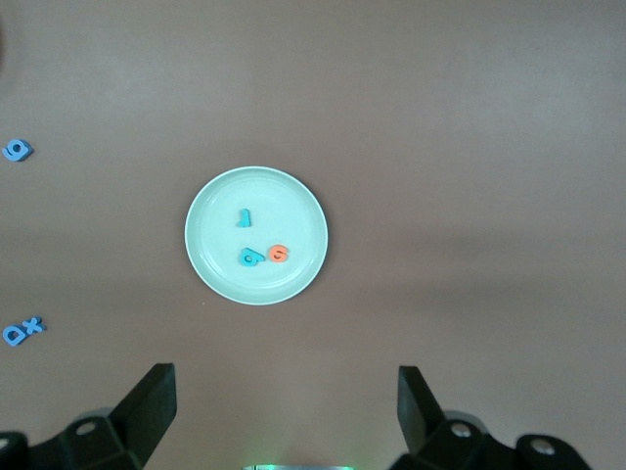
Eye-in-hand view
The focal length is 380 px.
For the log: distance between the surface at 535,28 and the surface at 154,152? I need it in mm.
536 mm

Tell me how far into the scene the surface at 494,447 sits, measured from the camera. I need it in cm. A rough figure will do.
10 cm

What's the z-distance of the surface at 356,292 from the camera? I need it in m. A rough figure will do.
0.57 m

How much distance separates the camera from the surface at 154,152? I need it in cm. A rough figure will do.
52 cm

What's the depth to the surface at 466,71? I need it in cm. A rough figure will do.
50 cm

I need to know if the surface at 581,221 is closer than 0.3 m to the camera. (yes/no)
no

